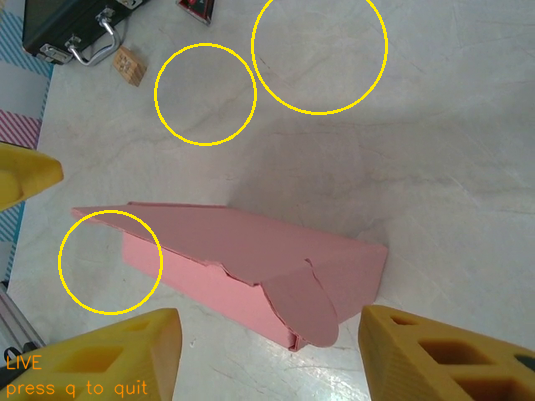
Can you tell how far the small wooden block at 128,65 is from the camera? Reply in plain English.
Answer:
About 16.7 in.
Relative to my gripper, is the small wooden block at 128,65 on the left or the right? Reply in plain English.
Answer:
Pretty sure it's left.
